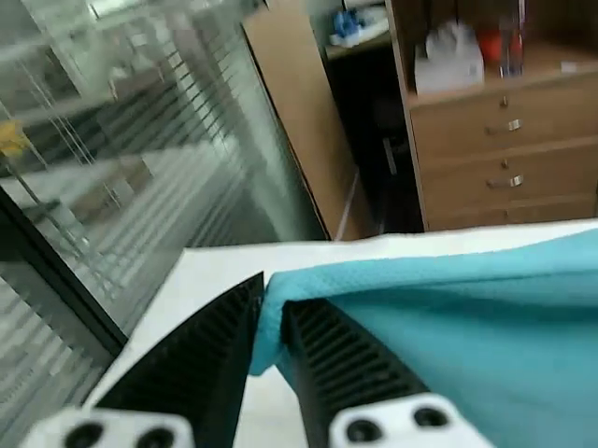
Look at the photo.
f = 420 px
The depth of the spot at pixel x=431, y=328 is 137 mm.
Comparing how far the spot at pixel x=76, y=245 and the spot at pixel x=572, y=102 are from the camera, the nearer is the spot at pixel x=76, y=245.
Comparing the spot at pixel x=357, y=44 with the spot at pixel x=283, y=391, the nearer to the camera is the spot at pixel x=283, y=391.
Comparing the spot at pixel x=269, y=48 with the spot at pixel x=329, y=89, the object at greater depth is the spot at pixel x=329, y=89.
